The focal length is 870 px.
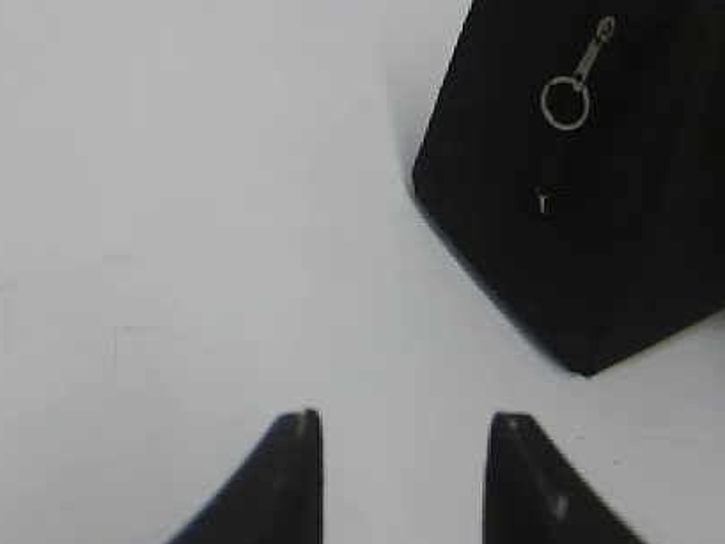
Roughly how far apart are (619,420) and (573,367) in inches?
1.28

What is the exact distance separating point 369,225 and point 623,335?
0.157m

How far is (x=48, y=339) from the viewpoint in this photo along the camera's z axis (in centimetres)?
43.2

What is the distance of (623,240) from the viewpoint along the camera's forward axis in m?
0.362

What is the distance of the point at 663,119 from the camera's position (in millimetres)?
317

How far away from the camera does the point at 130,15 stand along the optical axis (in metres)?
0.616

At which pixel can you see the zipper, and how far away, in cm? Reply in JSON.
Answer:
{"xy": [569, 93], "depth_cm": 34.9}

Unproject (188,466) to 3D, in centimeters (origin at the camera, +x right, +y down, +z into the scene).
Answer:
(-7.6, 8.6, 39.1)

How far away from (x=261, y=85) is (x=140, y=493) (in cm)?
28.9

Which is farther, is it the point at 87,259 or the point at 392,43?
the point at 392,43

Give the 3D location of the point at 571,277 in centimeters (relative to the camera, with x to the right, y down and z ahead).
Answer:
(9.6, 0.2, 39.7)

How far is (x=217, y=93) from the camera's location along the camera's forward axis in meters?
0.564

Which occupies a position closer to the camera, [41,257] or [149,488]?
[149,488]

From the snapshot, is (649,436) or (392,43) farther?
(392,43)

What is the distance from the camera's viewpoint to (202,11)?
2.048 feet

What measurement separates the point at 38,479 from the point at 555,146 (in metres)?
0.264

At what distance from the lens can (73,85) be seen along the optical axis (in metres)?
0.561

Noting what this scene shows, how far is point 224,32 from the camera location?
608mm
